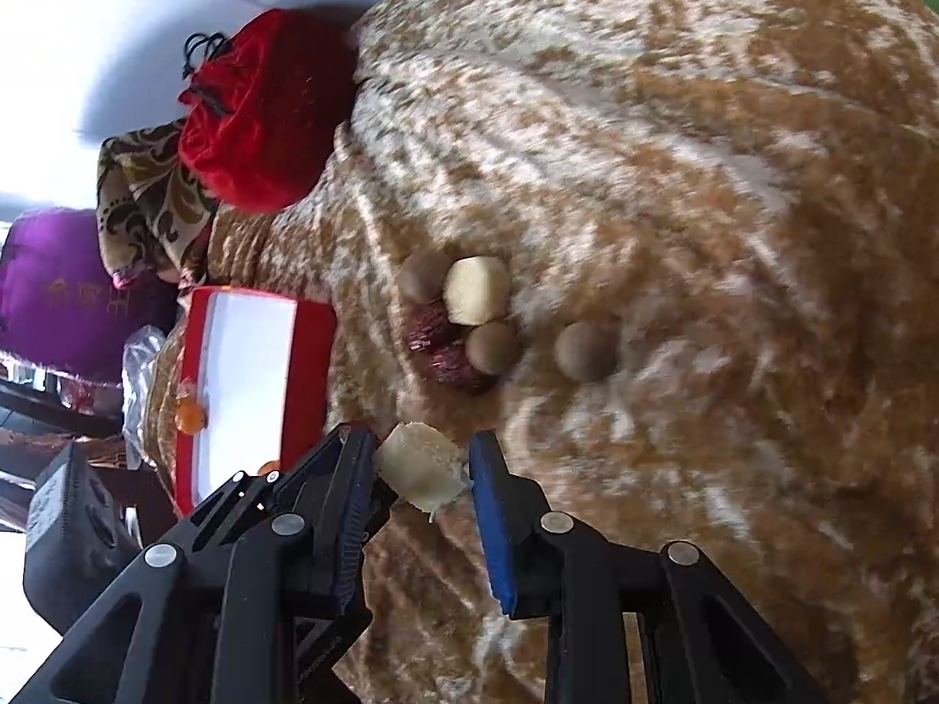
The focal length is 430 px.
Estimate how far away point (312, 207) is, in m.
0.30
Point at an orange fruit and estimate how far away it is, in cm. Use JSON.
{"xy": [191, 415], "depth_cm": 41.2}
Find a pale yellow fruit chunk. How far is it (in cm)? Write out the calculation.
Location: (421, 465)
Edge pixels: (383, 441), (463, 493)
Size in the image = sqrt((463 - 383)^2 + (493 - 441)^2) = 95 px
Physical size ≈ 2.7 cm
Depth = focal length * physical size / size in the image = 430 * 2.7 / 95 = 12.2 cm
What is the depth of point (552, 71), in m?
0.15
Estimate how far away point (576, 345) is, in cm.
14.3
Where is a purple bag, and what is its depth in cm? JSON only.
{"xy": [65, 293], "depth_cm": 45.8}
